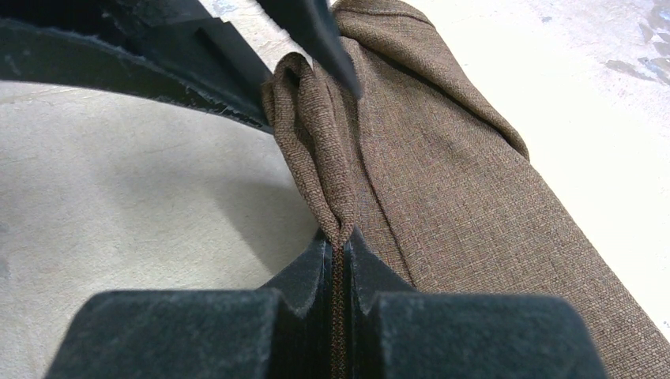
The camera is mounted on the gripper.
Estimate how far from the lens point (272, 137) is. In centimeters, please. I'd say 18.0 centimeters.
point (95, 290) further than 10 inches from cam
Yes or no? no
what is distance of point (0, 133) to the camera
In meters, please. Roughly 0.167 meters.
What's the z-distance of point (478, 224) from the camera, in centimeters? That's 14.9 centimeters.
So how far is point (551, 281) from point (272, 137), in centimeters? Just about 14.4 centimeters.
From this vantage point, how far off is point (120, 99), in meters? 0.183 meters.
